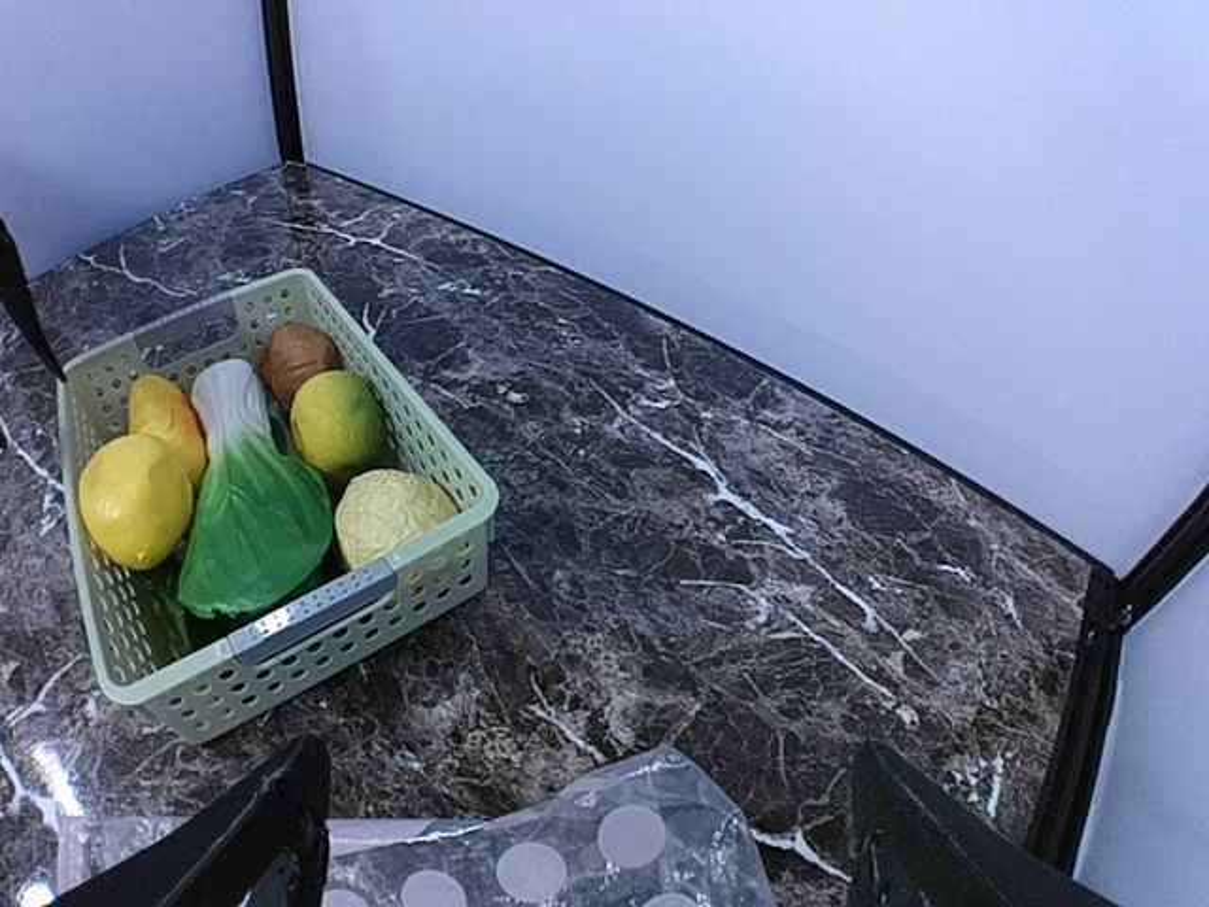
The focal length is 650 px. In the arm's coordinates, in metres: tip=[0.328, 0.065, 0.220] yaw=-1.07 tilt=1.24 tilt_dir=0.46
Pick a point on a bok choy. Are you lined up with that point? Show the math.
Bok choy: at (261, 524)
Where the gripper would land if it went straight down: (553, 894)
Offset right in the image ~ -0.151 m
Offset up in the image ~ 0.156 m
Image right, in the arm's axes = (cos(yaw), sin(yaw)) = (cos(-1.07), sin(-1.07)) = (0.480, -0.877)
Image up, in the arm's axes = (-sin(yaw), cos(yaw)) = (0.877, 0.480)
Move = offset right * image right + offset up * image up = -0.151 * (0.480, -0.877) + 0.156 * (0.877, 0.480) = (0.064, 0.207) m
New position = tip + move = (0.328, 0.065) + (0.064, 0.207) = (0.392, 0.272) m
Distance to move = sqrt(0.064**2 + 0.207**2) = 0.217 m
Lined up (within 0.02 m)? 0.217 >= 0.02, so no
